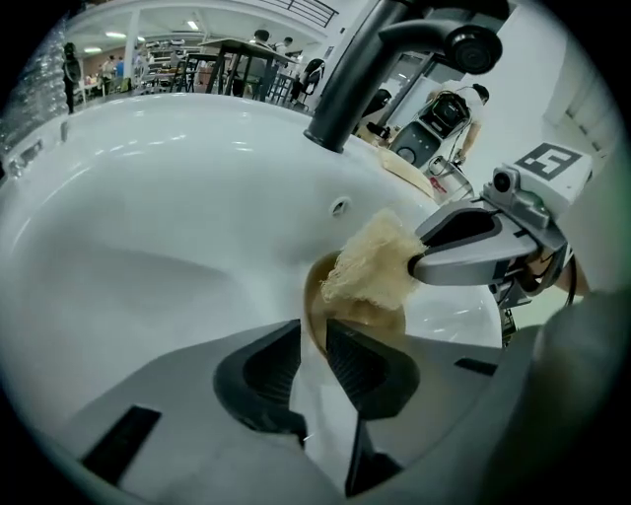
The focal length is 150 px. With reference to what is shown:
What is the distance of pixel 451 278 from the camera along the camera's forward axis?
8.3 centimetres

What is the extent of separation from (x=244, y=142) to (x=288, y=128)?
0.162ft

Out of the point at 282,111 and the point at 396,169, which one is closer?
the point at 282,111

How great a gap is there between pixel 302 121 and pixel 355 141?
0.324 ft

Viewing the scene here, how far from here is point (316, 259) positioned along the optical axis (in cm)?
13.6

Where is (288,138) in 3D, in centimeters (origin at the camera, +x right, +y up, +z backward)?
(-2.3, 9.6, -11.1)

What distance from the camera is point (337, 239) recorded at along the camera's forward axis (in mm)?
142

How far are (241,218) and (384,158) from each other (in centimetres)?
22.6

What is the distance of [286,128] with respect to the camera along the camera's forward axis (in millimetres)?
114

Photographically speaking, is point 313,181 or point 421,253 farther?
point 313,181

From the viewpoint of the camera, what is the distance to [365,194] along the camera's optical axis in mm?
153

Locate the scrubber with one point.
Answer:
(373,264)

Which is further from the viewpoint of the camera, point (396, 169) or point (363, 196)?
point (396, 169)

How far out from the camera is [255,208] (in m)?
0.110

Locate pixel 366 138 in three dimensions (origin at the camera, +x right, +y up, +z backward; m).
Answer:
(0.708, 1.530, -1.723)

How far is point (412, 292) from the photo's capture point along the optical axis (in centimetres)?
12.1

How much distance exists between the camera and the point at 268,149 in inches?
3.89

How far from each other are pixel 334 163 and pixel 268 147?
0.064m
